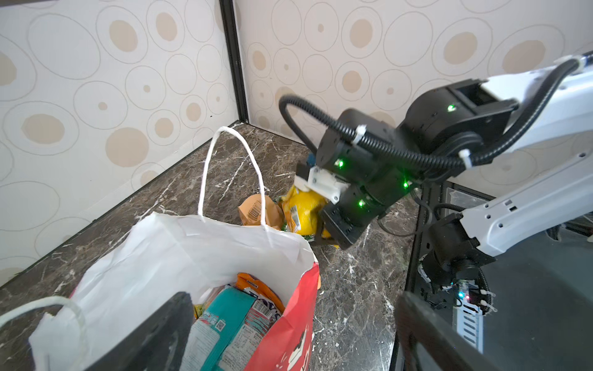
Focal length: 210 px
How far does point (473, 111) lie from the point of view of this shot?
18.6 centimetres
Given the paper bag seen at (289, 321) and the snacks seen at (225, 317), return the one farther from the camera.
the snacks
How far away does the packet seen at (303, 209) sit from the point where this was shot?
35.0 centimetres
Next: point (155, 218) or point (203, 330), which is closer to the camera?
point (155, 218)
I want to know how far the packet seen at (303, 209) is from the snacks seen at (225, 317).
20.4 centimetres
How much more remote from the camera is point (220, 166) than point (400, 311)?
57.7 centimetres
Find the distance between point (511, 286) and the camera.
43.2 centimetres
Distance from camera to point (289, 215): does it exceed 70 centimetres? (Y/N)
N
